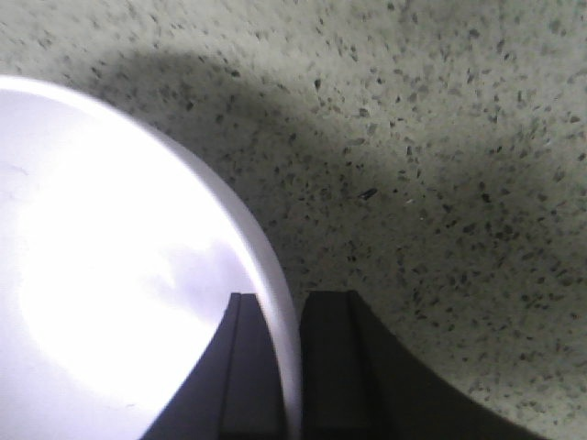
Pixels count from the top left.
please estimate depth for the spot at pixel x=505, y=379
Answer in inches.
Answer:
I'd estimate 5.7 in.
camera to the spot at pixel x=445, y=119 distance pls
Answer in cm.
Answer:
Looks like 13.5 cm.
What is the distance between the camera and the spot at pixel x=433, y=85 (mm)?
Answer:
I'd estimate 134 mm.
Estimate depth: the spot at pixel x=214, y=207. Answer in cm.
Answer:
The depth is 8.7 cm.
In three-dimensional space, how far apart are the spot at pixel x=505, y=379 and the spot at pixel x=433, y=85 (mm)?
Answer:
95 mm or so.
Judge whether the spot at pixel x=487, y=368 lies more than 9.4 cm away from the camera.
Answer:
yes
